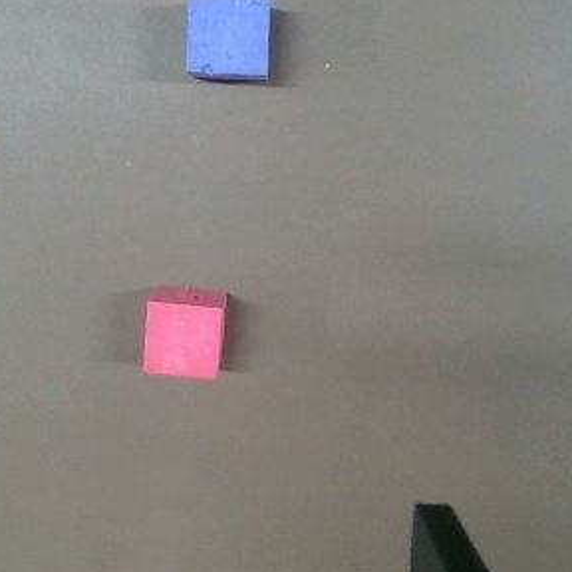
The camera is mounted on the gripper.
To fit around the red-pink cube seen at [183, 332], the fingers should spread 6.3 cm.
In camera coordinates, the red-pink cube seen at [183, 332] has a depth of 60.9 cm.
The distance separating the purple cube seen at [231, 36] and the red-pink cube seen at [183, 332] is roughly 22.9 cm.
